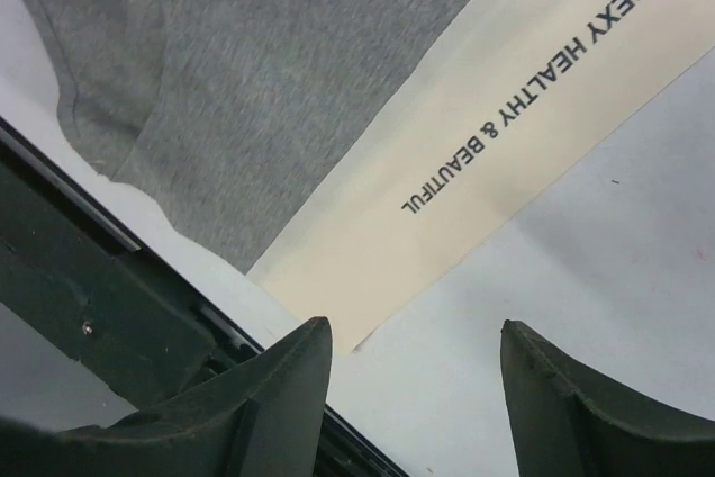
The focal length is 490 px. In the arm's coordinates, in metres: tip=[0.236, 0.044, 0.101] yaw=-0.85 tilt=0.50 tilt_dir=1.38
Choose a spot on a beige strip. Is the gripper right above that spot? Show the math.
Beige strip: pixel (515, 106)
Where the gripper would land: (478, 223)
Error right in the picture ≈ 0.012 m
Error up in the picture ≈ 0.053 m
Picture right, in the arm's axes = (cos(yaw), sin(yaw)) = (cos(-0.85), sin(-0.85)) = (0.660, -0.751)
Picture up, in the arm's axes = (-sin(yaw), cos(yaw)) = (0.751, 0.660)
Move = error right × picture right + error up × picture up = 0.012 × (0.660, -0.751) + 0.053 × (0.751, 0.660) = (0.048, 0.026) m
Target = tip + move = (0.236, 0.044) + (0.048, 0.026) = (0.284, 0.070) m
Length of the move = √(0.048² + 0.026²) = 0.055 m
Lined up (within 0.02 m)? 0.055 ≥ 0.02, so no
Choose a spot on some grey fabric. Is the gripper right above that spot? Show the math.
Grey fabric: pixel (223, 92)
Where the gripper would land: (478, 223)
Error right in the picture ≈ -0.129 m
Error up in the picture ≈ 0.052 m
Picture right, in the arm's axes = (cos(yaw), sin(yaw)) = (cos(-0.85), sin(-0.85)) = (0.660, -0.751)
Picture up, in the arm's axes = (-sin(yaw), cos(yaw)) = (0.751, 0.660)
Move = error right × picture right + error up × picture up = -0.129 × (0.660, -0.751) + 0.052 × (0.751, 0.660) = (-0.046, 0.131) m
Target = tip + move = (0.236, 0.044) + (-0.046, 0.131) = (0.190, 0.175) m
Length of the move = √((-0.046)² + 0.131²) = 0.139 m
Lined up (within 0.02 m)? 0.139 ≥ 0.02, so no
